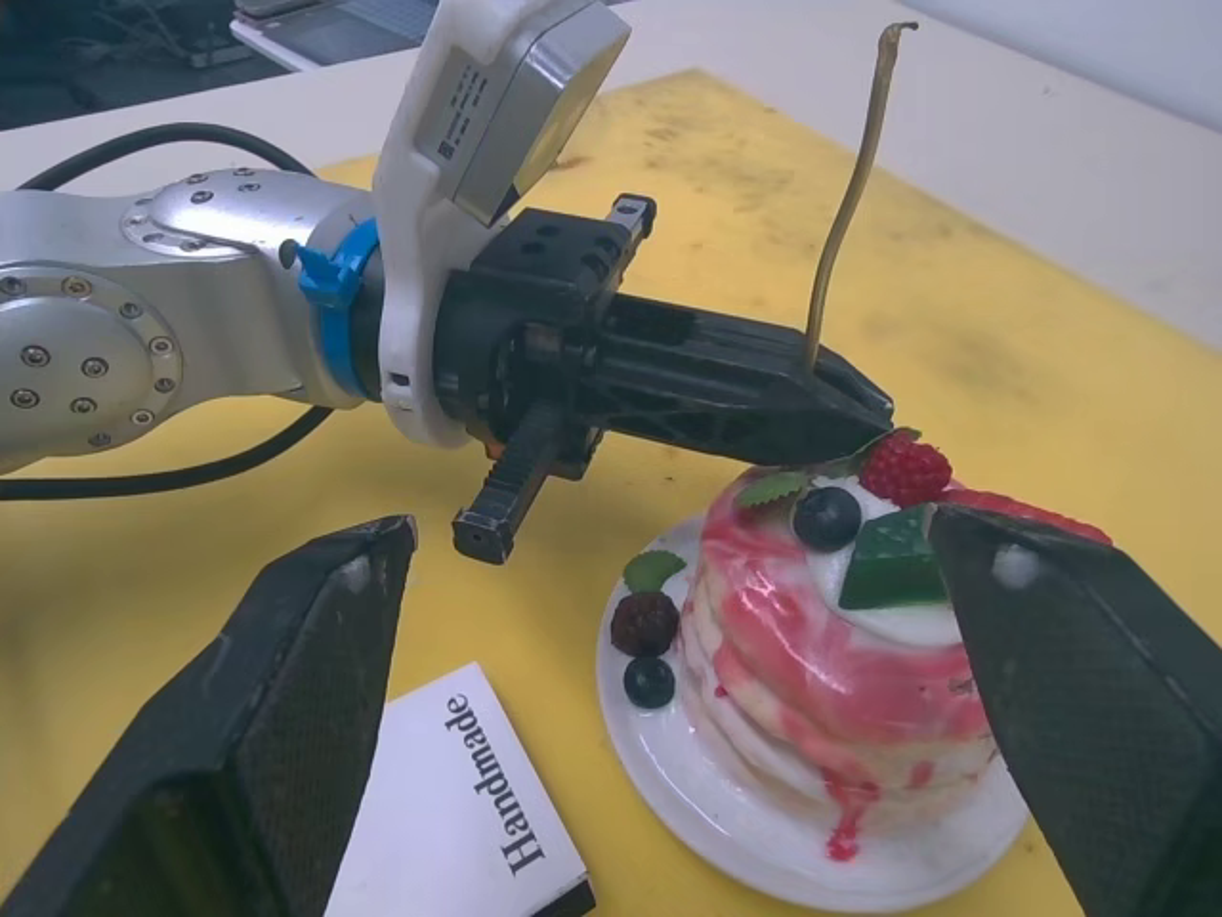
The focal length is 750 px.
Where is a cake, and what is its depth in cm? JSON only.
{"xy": [829, 688], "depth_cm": 15.1}
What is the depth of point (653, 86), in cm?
50.7
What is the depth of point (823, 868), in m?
0.173
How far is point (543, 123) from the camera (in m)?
0.145
